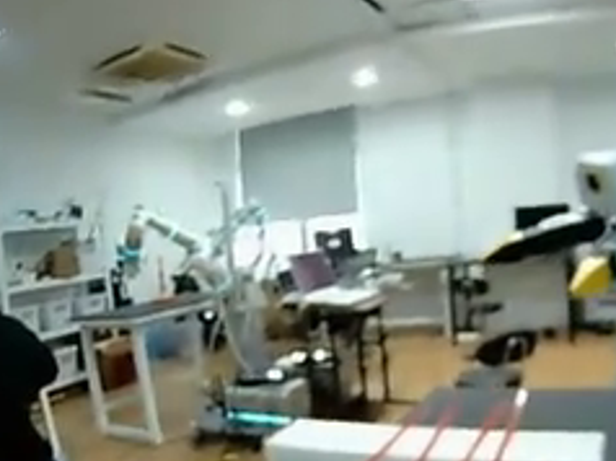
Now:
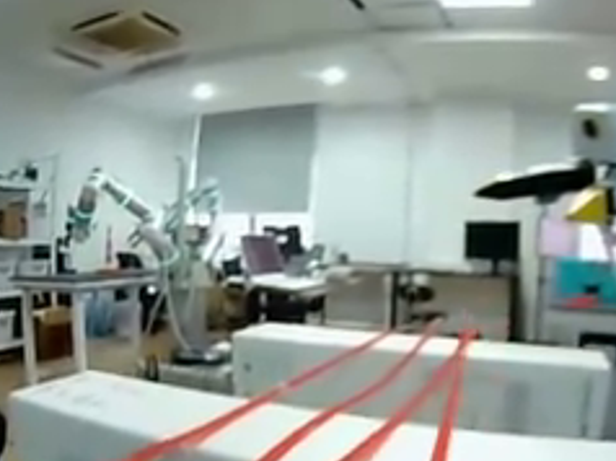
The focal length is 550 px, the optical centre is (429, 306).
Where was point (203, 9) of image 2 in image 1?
[222, 31]
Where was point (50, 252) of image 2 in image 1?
[105, 284]
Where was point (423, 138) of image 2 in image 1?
[463, 127]
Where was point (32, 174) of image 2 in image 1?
[77, 212]
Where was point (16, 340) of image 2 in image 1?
[80, 374]
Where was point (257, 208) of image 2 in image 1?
[306, 214]
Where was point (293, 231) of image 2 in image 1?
[345, 234]
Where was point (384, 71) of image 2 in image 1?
[414, 67]
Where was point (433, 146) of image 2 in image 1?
[474, 133]
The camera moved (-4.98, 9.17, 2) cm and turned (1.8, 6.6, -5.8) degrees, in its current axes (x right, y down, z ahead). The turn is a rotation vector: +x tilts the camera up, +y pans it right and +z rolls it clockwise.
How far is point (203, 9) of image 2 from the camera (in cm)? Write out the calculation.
In image 1: (222, 31)
Lens distortion: too large to triangulate
Depth ≈ 320.8 cm
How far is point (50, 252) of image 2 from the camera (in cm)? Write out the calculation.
In image 1: (105, 284)
Lens distortion: too large to triangulate
Depth ≈ 402.1 cm
